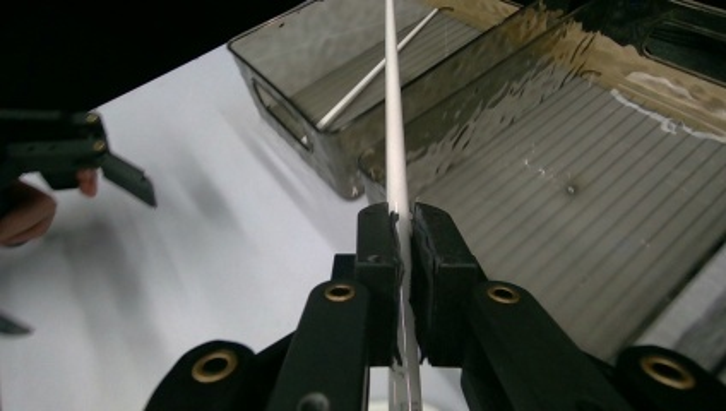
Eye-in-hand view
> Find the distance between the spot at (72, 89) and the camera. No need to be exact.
That's 45 centimetres.
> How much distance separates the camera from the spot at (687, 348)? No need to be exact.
It's about 20 centimetres away.
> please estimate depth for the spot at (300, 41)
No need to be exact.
About 35 centimetres.
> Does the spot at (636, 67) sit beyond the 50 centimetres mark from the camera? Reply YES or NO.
NO
